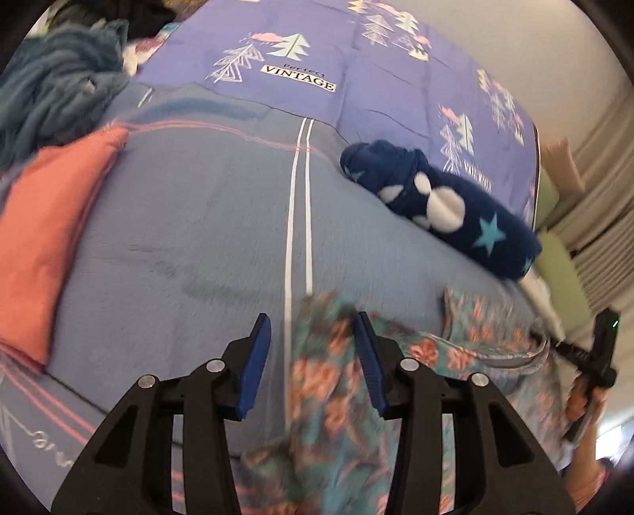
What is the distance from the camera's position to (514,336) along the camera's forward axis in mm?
211

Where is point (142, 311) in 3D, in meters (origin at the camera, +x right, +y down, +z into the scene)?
(-0.110, 0.034, 0.125)

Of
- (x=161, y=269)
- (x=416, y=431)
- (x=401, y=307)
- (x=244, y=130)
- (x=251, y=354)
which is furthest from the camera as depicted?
(x=244, y=130)

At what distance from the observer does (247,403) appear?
7.0cm

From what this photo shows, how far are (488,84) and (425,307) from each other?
1.123 metres

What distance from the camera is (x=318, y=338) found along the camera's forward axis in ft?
0.428

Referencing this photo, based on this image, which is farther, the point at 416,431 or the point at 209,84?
the point at 209,84

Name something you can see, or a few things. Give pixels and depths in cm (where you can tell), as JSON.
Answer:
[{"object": "floral garment", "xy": [341, 380], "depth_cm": 11.7}, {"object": "folded coral cloth", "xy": [52, 246]}, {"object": "grey-blue bedspread", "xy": [198, 238], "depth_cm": 15.8}]

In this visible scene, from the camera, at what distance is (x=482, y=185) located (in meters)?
0.606

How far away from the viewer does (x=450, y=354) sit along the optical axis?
0.468 ft

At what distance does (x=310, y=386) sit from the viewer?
11.4 centimetres

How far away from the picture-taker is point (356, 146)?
0.309 metres

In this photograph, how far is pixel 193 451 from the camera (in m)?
0.042

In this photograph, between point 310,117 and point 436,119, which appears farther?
point 436,119

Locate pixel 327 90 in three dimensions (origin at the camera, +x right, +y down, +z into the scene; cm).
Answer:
(2.8, -35.6, 43.1)

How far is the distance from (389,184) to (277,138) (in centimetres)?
16.2

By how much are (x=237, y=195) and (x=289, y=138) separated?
175 millimetres

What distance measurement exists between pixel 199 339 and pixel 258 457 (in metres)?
0.072
